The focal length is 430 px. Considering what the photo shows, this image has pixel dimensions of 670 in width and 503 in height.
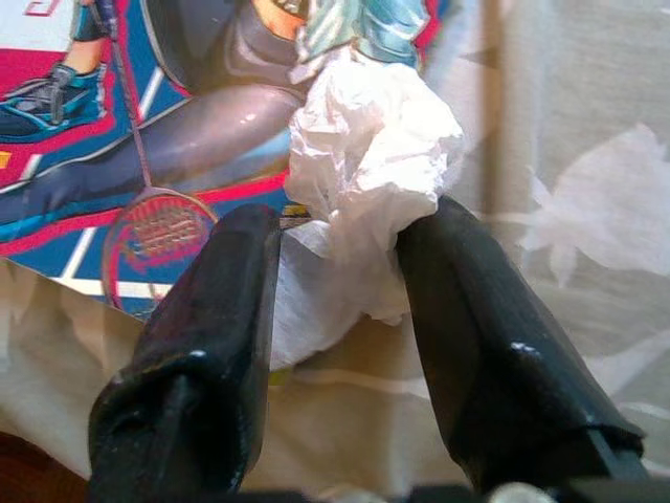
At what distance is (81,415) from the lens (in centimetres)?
14.3

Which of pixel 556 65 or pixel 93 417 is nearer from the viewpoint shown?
pixel 93 417

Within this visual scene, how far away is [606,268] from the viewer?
105 millimetres

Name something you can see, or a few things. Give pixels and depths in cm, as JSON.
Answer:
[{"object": "crumpled white paper", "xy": [365, 148], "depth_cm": 10.0}, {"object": "book", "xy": [126, 94], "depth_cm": 12.0}]

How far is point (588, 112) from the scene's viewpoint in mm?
108

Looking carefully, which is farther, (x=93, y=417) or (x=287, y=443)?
(x=287, y=443)

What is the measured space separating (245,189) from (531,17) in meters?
0.089

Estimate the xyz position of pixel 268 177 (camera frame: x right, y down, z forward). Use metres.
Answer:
(-0.017, -0.018, 0.111)

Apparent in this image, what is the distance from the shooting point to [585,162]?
0.107m

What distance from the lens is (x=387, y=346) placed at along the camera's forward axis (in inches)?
4.28

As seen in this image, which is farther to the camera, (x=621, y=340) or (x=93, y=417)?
(x=621, y=340)

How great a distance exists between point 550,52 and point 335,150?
2.51 inches

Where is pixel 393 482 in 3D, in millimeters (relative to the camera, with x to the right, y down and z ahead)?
(18, 67, 117)

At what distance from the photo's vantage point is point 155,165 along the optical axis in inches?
4.66

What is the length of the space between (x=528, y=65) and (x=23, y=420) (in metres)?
0.194

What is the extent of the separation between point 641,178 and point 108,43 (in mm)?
151

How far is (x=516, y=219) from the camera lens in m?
0.107

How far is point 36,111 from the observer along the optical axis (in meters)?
0.123
